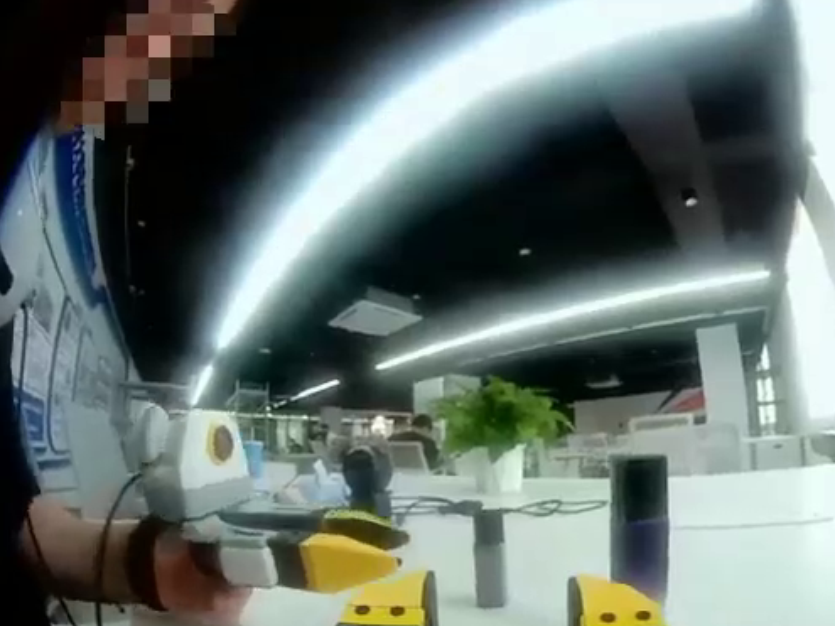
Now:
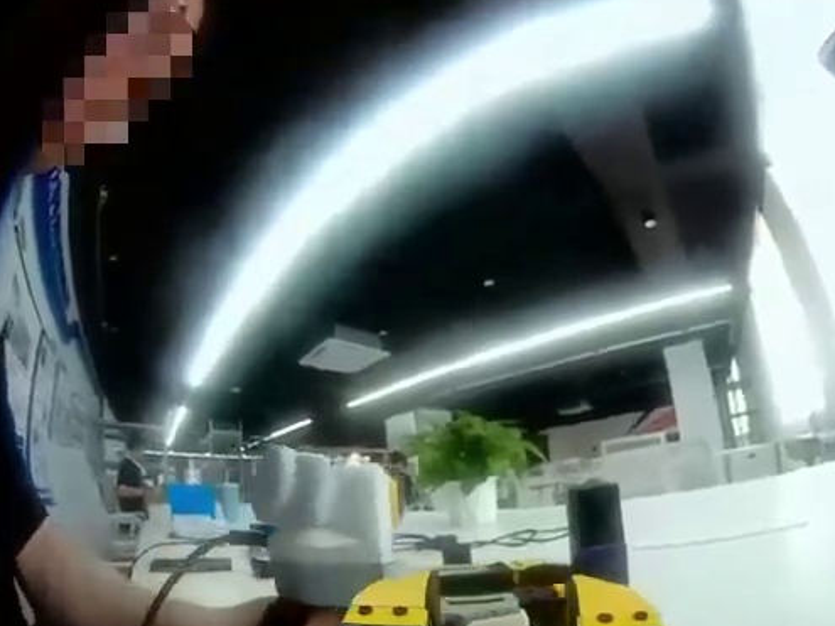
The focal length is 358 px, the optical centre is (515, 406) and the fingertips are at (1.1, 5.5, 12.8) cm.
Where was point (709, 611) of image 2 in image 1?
[722, 599]
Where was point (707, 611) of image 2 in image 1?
[720, 599]
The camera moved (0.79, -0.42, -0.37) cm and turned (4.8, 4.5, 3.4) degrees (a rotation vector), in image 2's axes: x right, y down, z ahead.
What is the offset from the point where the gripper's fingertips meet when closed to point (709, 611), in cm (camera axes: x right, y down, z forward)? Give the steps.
Match in image 1: (722, 599)
Lens distortion: too large to triangulate
Depth by eye ≈ 23.3 cm
Right of the camera ≈ 16.4 cm
Down from the camera ≈ 17.4 cm
Offset = (right, down, depth) - fingertips = (16.4, 17.4, 23.3) - (1.1, 5.5, 12.8) = (15.3, 11.9, 10.5) cm
Between the fingers? no
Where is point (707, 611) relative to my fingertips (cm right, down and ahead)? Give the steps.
Match in image 1: (720, 599)
Lens distortion: too large to triangulate
Depth by eye ≈ 23.3 cm
Right of the camera ≈ 16.2 cm
Down from the camera ≈ 17.4 cm
Offset = (right, down, depth) - fingertips = (16.2, 17.4, 23.3) - (1.1, 5.5, 12.8) = (15.1, 11.9, 10.5) cm
Between the fingers? no
